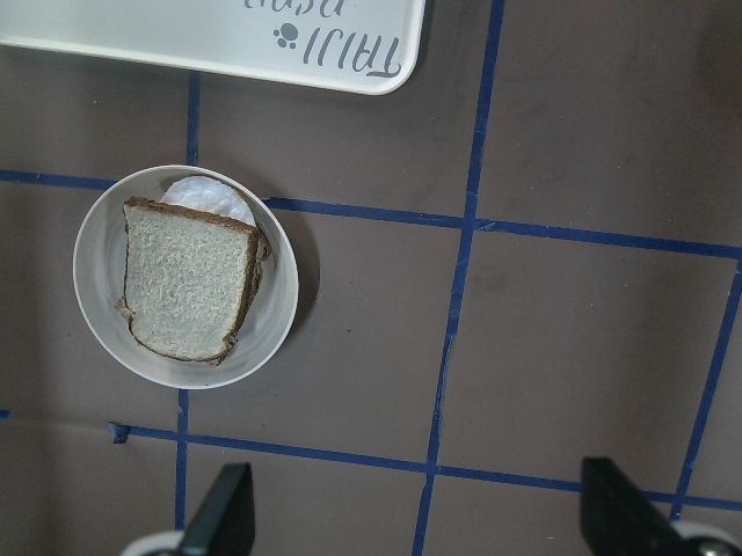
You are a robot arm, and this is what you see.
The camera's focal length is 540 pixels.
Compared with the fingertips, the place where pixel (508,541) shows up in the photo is lower.
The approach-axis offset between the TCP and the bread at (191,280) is 30.6 cm.
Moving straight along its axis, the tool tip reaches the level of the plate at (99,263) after 33.1 cm.
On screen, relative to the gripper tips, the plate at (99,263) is higher.
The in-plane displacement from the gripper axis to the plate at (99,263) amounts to 26.0 cm to the left and 3.4 cm up.
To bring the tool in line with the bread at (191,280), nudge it left.
